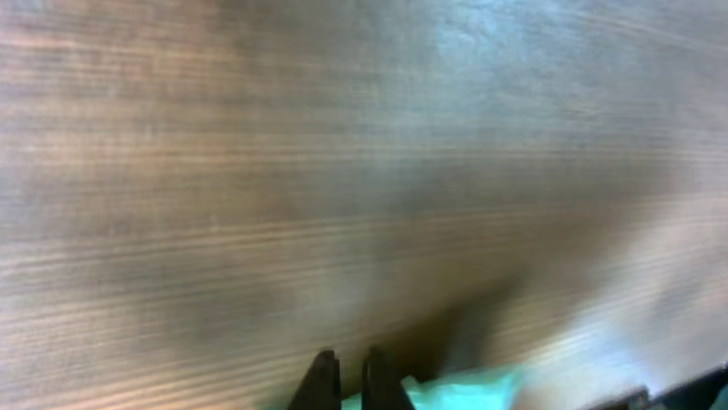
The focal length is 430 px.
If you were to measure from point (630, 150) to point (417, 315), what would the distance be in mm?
68

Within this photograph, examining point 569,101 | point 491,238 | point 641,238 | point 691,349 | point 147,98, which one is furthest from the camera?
point 691,349

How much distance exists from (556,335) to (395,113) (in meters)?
0.14

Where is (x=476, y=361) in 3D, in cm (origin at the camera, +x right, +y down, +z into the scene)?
(4.1, 5.7, 15.7)

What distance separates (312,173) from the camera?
0.07 metres

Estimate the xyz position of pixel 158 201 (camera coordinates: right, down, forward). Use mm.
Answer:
(-30, -1, 62)

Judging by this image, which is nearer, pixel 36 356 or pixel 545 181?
pixel 36 356

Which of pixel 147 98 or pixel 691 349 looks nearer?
pixel 147 98

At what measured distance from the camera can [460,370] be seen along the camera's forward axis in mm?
155

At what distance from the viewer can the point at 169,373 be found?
90 millimetres

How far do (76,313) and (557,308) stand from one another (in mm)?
149

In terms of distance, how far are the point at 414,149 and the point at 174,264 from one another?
0.04 meters

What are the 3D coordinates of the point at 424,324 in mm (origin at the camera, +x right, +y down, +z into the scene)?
(17, 34, 122)

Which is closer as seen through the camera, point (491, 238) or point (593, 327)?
point (491, 238)

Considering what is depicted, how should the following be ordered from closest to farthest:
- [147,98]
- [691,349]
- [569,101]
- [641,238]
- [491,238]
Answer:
[147,98] → [569,101] → [491,238] → [641,238] → [691,349]

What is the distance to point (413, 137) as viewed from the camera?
2.95 inches

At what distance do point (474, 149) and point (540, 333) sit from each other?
113mm

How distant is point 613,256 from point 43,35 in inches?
6.33

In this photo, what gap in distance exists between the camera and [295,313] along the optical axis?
0.09 metres

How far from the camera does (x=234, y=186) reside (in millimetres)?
66

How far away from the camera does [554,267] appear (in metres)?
0.13

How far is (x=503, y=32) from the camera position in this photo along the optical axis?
72 mm

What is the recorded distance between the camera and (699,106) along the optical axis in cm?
10.9
